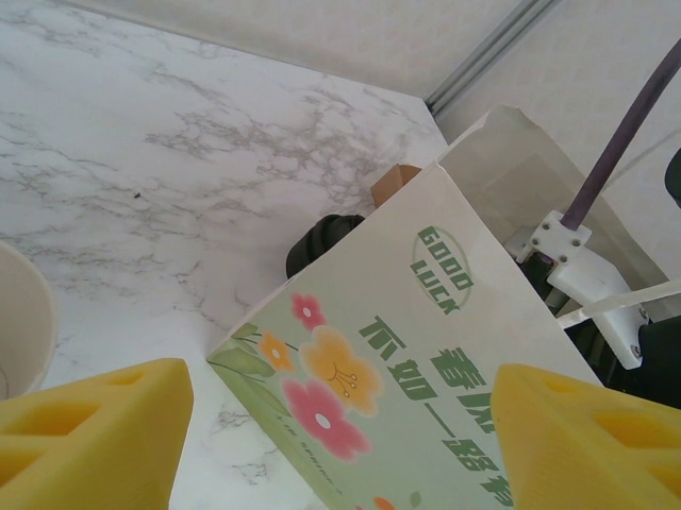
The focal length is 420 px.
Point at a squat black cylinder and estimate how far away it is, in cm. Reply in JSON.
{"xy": [319, 242], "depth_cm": 38.8}
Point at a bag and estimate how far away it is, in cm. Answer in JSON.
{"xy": [426, 404], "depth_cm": 19.7}
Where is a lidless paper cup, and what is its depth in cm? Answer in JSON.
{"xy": [21, 329], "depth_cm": 18.1}
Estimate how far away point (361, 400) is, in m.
0.228
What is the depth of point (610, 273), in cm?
18.8
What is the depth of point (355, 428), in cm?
24.5
